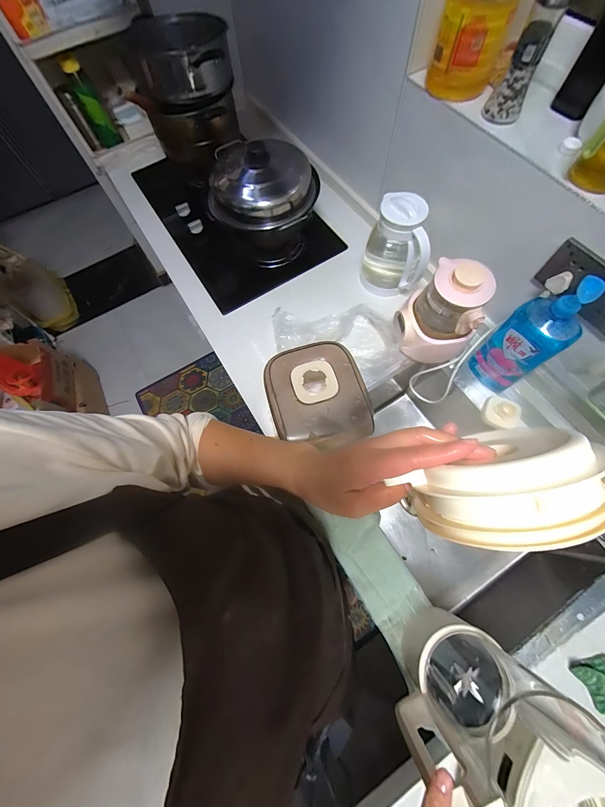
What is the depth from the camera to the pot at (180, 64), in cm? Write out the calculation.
Opposite edges: (133, 56), (230, 56)
Physical span parallel to the image plane: about 25.1 cm
Span in the image = 230 - 133 = 97 px
Focal length: about 300 px
Depth = focal length * physical span / span in the image = 300 * 25.1 / 97 = 77.6 cm
